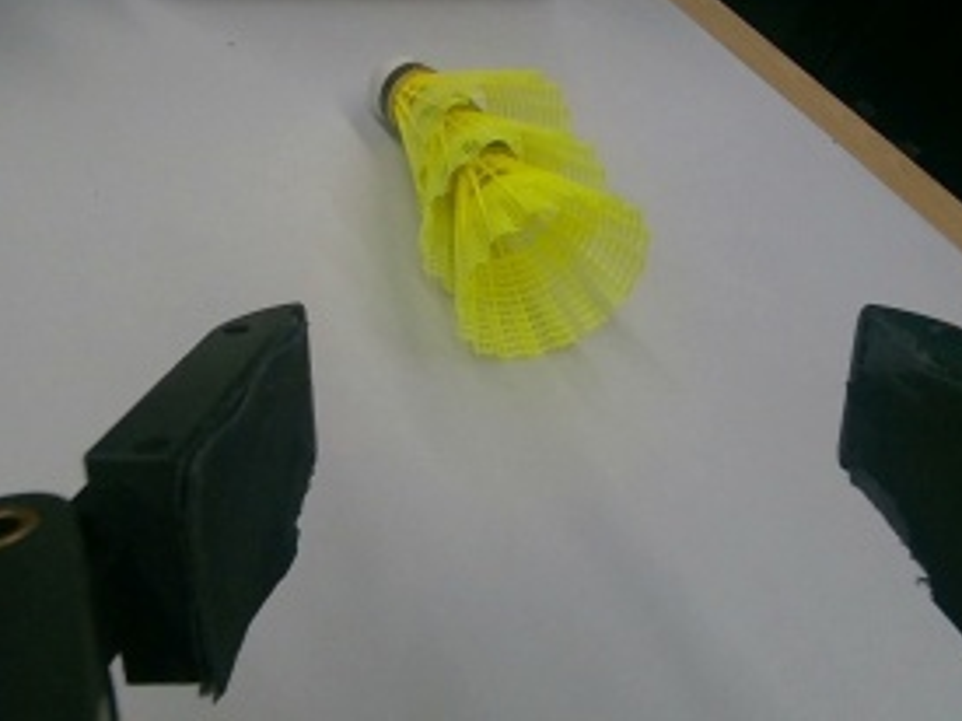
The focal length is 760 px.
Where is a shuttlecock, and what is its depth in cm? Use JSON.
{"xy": [557, 292], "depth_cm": 25.8}
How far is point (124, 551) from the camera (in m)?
0.065
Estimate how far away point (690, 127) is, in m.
0.385
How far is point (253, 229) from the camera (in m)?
0.249
